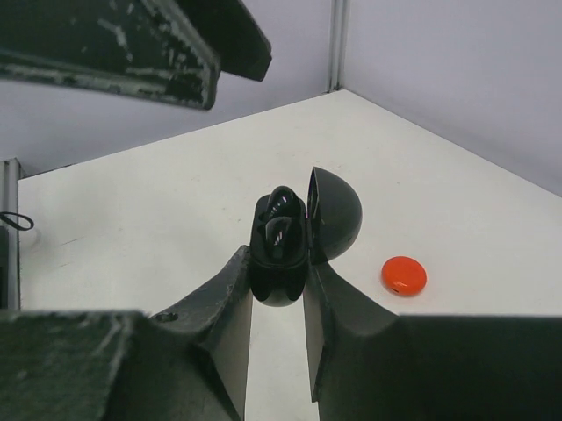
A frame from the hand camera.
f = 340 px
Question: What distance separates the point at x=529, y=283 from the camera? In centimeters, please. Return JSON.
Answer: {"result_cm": 38.9}

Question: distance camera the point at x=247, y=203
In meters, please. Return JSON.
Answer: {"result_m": 0.507}

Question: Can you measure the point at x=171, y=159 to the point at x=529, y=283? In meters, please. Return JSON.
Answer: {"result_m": 0.556}

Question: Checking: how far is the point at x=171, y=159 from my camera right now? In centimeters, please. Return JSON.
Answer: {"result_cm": 60.5}

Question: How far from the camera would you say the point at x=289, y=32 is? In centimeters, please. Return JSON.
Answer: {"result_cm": 75.9}

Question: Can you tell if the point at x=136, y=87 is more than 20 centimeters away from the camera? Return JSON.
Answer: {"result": false}

